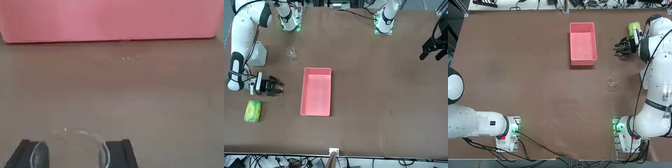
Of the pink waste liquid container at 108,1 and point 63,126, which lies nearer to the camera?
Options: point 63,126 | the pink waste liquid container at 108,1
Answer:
point 63,126
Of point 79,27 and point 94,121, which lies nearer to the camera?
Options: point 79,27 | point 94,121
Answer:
point 94,121
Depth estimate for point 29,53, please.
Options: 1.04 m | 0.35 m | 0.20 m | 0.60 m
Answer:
0.35 m
